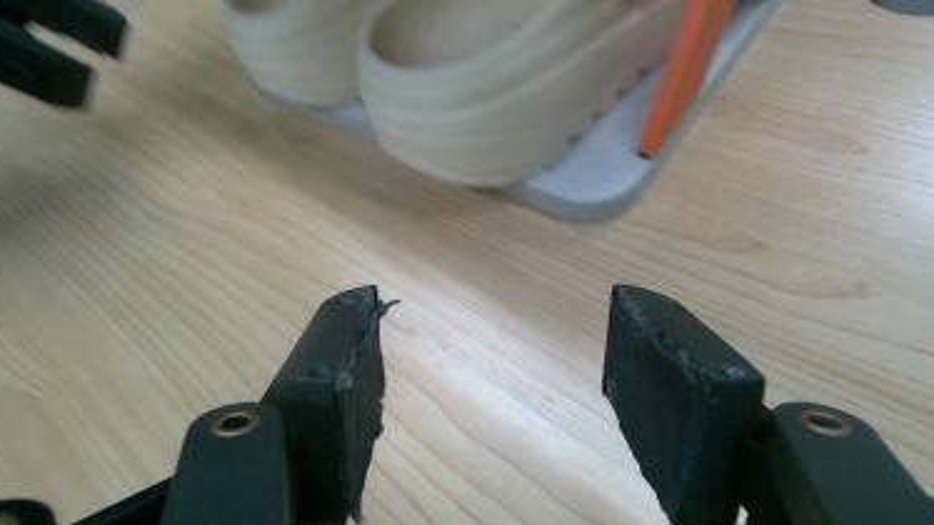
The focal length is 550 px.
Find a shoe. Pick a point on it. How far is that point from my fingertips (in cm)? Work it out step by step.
Where the fingertips would meet: at (493, 331), depth ~ 11.2 cm
Shoe: at (493, 76), depth ~ 18.1 cm
Ahead = object depth - fingertip depth = 18.1 - 11.2 = 6.9 cm
Right of the fingertips ~ 0.5 cm
Down from the fingertips ~ -8.1 cm
Straight-line distance = sqrt(ahead**2 + right**2 + down**2) = sqrt(6.9**2 + 0.5**2 + (-8.1)**2) = 10.7 cm
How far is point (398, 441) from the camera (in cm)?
18.7
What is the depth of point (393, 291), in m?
0.220
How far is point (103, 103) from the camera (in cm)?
35.6
